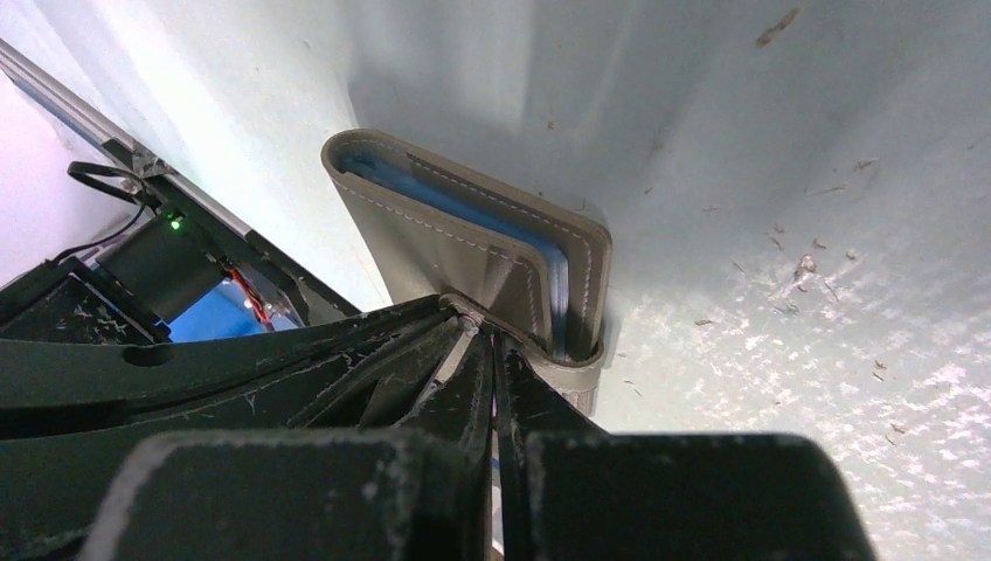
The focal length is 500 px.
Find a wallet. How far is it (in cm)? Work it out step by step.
Location: (472, 242)
Endpoints: (323, 162), (601, 323)
Size in the image = √((601 − 323)² + (323 − 162)²) = 321 px
Physical size ≈ 7.9 cm
Distance from the camera = focal length × physical size ÷ size in the image = 500 × 7.9 ÷ 321 = 12.3 cm
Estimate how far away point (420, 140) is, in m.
0.116
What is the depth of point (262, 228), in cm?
27.3
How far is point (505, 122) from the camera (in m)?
0.094
